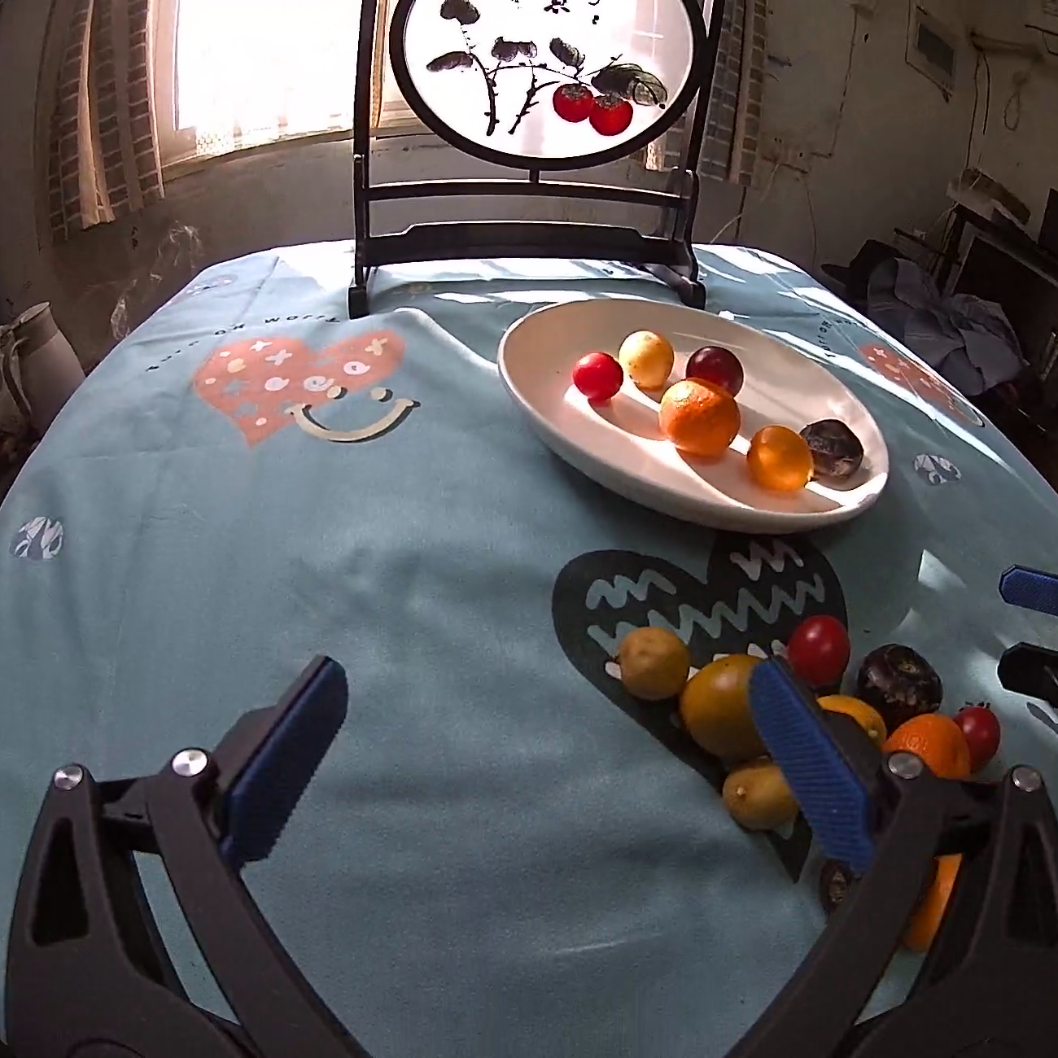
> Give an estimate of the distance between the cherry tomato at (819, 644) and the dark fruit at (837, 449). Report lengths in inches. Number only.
5.5
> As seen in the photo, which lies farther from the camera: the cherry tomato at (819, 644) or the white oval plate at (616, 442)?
white oval plate
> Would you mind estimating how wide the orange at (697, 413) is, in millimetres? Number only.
44
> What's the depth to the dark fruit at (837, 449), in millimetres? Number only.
258
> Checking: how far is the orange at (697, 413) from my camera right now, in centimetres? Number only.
24.7
